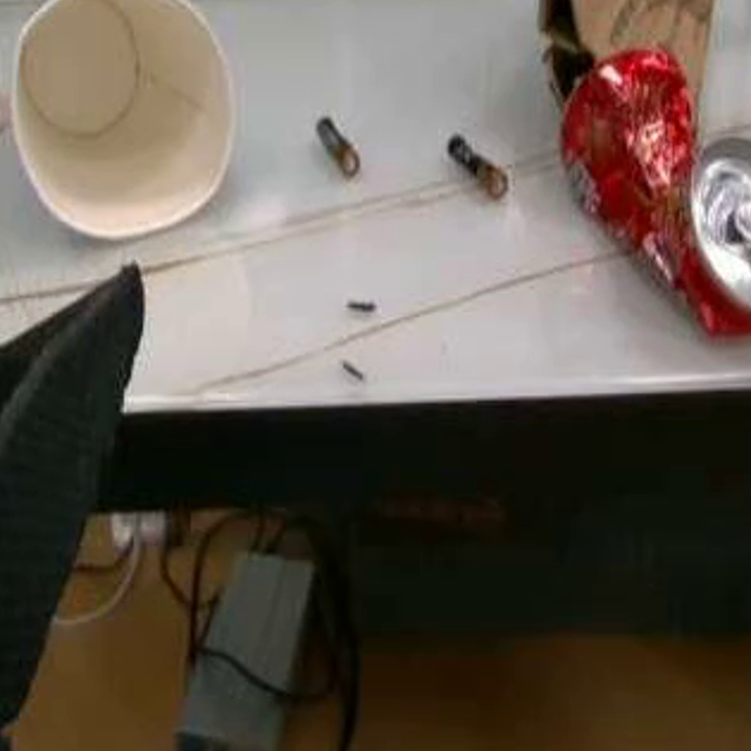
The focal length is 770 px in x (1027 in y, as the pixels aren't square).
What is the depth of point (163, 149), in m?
0.368
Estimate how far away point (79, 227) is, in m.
0.316
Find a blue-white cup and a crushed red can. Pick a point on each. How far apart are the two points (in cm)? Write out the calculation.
Blue-white cup: at (127, 103), depth ≈ 35.1 cm
Crushed red can: at (687, 199), depth ≈ 27.1 cm
Gap in the image plane ≈ 22.8 cm
Depth gap = 35.1 - 27.1 = 8.0 cm
Total distance = √(gap in the image plane² + depth gap²) = √(22.8² + 8.0²) = 24.2 cm
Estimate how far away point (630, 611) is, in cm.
113.6
